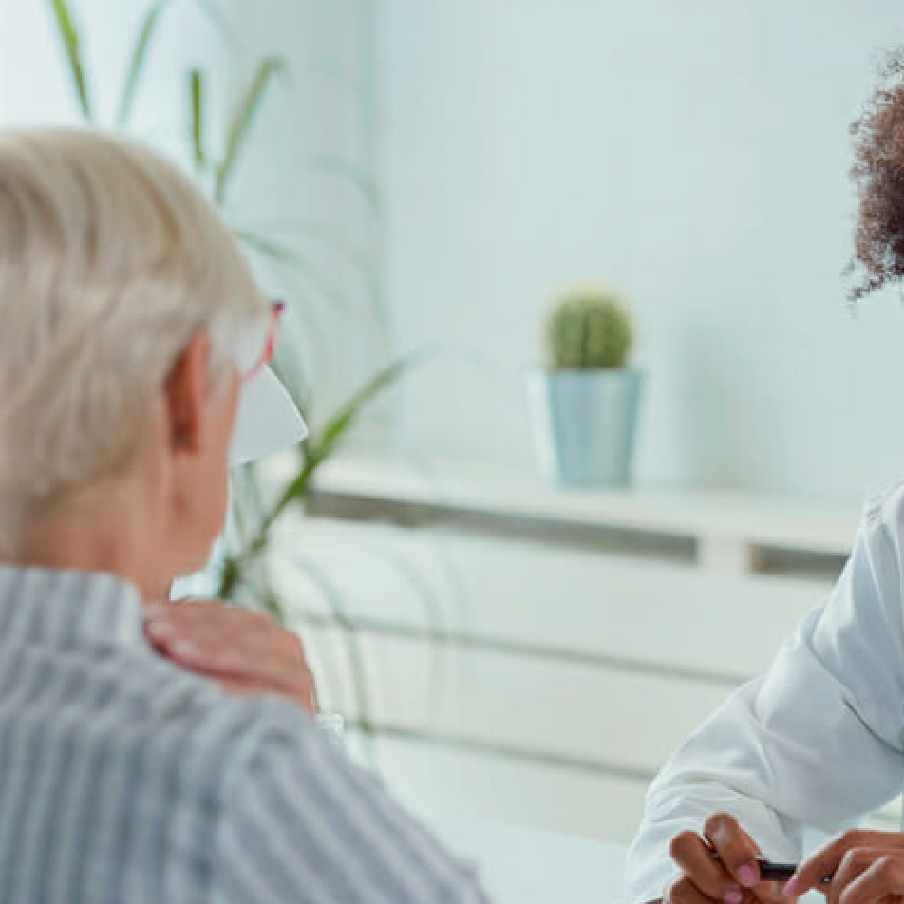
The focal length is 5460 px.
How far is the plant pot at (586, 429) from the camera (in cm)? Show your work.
Endpoints: (586, 370), (586, 490)
Real size ~ 11.0 cm
Size in pixels = 490 - 370 = 120 px
Distance from the camera = focal length * real size / size in pixels = 5460 * 11.0 / 120 = 500.5 cm
